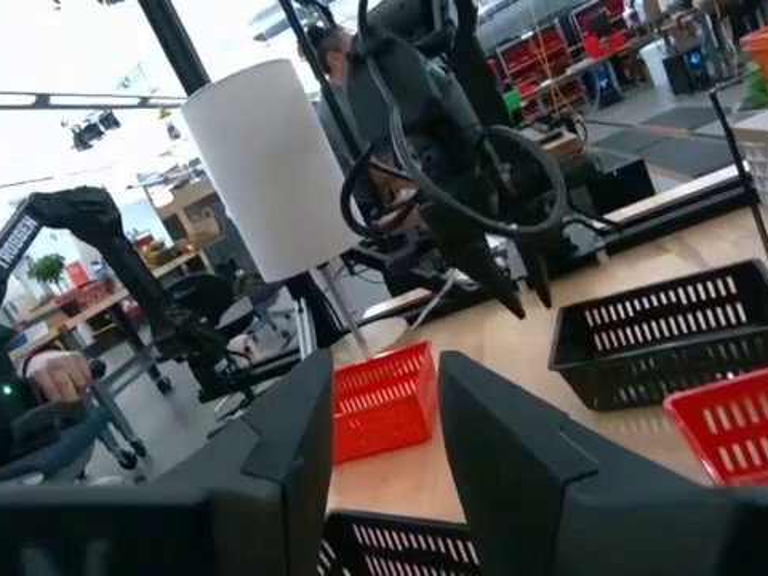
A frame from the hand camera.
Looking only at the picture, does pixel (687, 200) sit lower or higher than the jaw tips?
higher
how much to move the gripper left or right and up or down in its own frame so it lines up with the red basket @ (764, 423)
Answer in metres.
0.215 metres to the right, 0.109 metres down
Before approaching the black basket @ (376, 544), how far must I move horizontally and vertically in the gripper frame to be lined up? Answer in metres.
0.013 metres to the right, 0.222 metres down
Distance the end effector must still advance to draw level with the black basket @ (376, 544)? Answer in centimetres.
approx. 16.3 centimetres
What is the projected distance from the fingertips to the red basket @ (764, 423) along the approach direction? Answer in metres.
approx. 0.136 metres
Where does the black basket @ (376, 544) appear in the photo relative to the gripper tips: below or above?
below
